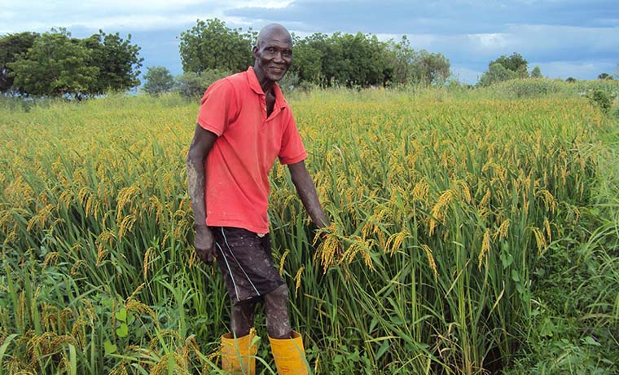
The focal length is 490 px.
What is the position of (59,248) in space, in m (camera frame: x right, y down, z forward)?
(-1.51, 0.37, 2.97)

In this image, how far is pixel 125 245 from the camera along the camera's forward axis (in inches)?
123

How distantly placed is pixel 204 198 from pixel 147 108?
50.3ft

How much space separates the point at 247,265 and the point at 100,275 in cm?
136

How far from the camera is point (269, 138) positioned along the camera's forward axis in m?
2.46

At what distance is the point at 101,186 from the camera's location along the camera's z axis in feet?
10.5

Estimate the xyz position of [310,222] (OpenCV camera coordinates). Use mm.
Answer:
(7, 201, 2789)

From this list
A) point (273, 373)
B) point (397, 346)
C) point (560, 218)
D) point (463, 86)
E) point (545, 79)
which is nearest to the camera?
point (273, 373)

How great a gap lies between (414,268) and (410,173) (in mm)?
916

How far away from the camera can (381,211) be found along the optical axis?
7.87 ft

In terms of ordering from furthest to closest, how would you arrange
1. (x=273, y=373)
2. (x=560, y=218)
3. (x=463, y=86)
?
(x=463, y=86)
(x=560, y=218)
(x=273, y=373)

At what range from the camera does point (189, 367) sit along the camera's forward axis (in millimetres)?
2350

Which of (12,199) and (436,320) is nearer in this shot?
(436,320)

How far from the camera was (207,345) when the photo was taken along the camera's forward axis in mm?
2537

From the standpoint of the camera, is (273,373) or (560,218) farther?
(560,218)

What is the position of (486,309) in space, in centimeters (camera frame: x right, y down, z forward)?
(101, 69, 279)

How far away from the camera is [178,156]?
4102 millimetres

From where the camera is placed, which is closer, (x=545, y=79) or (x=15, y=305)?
(x=15, y=305)

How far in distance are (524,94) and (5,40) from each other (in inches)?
1145

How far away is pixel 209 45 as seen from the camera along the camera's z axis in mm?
26906

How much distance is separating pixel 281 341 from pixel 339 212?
2.50ft

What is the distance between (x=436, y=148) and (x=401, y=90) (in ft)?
50.0

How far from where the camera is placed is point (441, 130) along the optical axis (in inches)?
218
